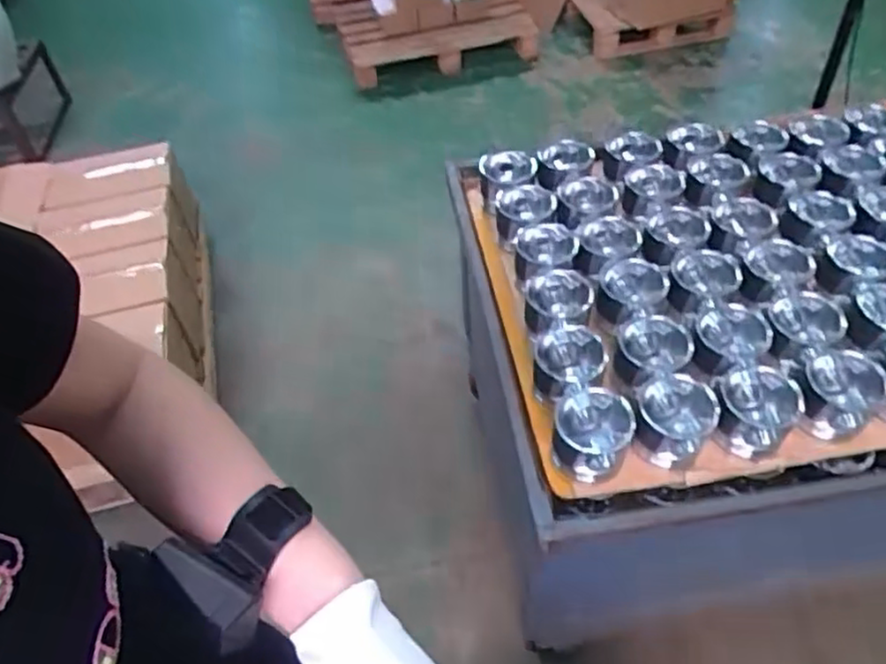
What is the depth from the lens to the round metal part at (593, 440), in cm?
86.9
